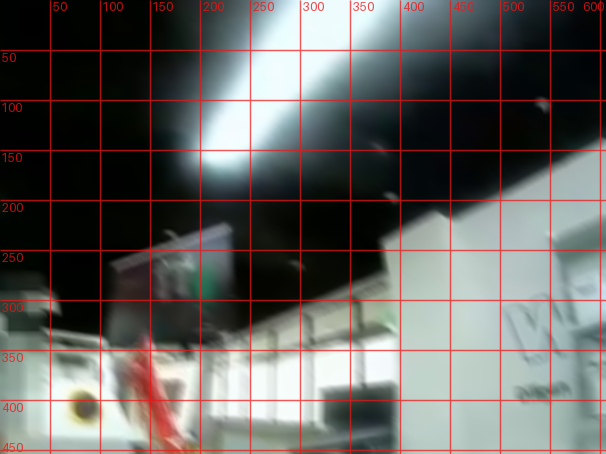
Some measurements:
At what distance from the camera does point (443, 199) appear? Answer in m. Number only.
2.86

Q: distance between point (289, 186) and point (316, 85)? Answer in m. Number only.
0.95

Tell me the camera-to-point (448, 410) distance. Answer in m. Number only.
2.22

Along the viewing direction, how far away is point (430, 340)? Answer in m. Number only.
2.59

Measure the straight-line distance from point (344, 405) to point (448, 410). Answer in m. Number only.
1.56

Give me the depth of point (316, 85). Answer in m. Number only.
1.98

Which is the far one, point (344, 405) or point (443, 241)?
point (344, 405)

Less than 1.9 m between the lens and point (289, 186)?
no

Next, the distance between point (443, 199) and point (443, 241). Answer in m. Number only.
0.37

